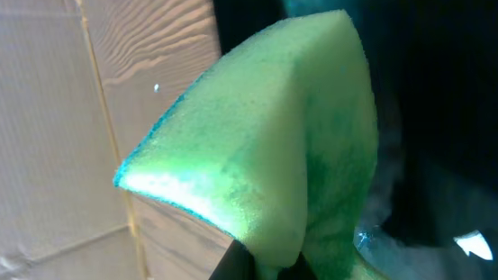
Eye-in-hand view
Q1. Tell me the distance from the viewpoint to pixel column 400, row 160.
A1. Maybe 0.123 m.

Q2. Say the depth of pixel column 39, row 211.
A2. The camera is 0.525 m from pixel column 39, row 211.

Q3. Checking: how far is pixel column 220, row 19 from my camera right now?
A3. Its depth is about 0.205 m.

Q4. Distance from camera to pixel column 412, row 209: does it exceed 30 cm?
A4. nope

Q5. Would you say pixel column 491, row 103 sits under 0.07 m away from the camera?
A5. nope

